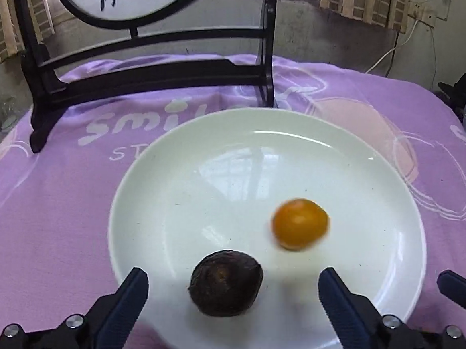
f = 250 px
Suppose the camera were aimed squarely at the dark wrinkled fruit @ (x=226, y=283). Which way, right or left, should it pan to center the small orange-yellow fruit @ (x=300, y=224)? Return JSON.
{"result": "right"}
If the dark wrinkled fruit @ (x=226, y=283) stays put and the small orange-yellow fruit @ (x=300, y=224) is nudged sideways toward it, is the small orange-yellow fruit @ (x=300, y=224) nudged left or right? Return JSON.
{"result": "left"}
